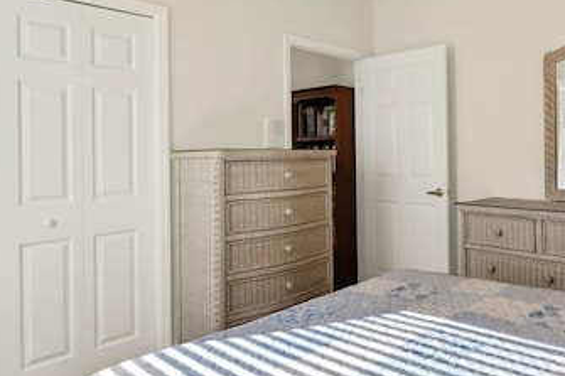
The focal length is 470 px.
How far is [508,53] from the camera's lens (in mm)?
2939

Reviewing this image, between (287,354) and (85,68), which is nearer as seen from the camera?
(287,354)

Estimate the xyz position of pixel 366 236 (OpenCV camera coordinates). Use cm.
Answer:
(71, 40, 387)

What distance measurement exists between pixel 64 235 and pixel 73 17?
3.49 feet

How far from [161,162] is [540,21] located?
249 centimetres

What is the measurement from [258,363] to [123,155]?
1.79 meters

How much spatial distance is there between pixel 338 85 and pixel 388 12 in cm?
91

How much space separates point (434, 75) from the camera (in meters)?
3.27

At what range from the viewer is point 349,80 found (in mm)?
4620

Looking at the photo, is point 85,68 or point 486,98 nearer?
point 85,68

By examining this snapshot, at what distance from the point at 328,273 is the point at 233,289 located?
674 mm

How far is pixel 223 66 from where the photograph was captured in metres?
3.04

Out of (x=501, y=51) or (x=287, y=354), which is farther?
(x=501, y=51)

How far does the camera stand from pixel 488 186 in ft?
10.2

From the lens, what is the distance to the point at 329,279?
3.03m

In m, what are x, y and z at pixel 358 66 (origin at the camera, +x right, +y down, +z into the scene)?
(0.63, -1.00, 3.79)

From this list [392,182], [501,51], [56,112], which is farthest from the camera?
[392,182]

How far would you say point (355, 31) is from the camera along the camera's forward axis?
3.72 metres

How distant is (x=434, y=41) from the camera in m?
3.37

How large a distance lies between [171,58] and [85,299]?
4.39ft

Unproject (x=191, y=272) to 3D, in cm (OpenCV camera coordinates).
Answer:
(-46, 45, 277)

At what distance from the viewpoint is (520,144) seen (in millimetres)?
2917

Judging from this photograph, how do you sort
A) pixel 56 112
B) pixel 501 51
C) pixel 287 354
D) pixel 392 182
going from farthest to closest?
pixel 392 182 → pixel 501 51 → pixel 56 112 → pixel 287 354
